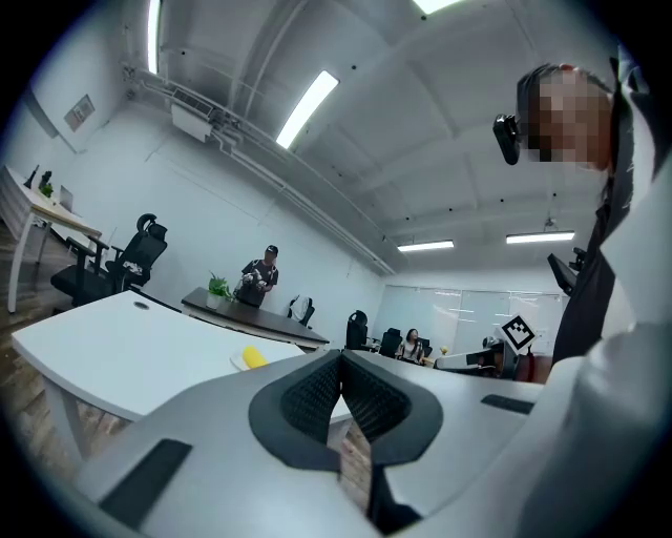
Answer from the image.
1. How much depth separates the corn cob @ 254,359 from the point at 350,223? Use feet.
11.7
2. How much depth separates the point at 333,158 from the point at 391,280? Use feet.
5.8
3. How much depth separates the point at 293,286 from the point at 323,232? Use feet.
1.7
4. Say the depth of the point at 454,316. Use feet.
9.6
